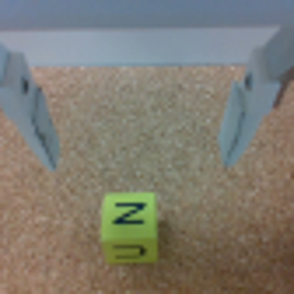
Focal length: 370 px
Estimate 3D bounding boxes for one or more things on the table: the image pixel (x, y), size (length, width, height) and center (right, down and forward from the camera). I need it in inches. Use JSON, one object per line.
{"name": "yellow letter cube", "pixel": [127, 218], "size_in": [1.4, 1.4, 1.3], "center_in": [-0.4, 2.2, 9.8]}

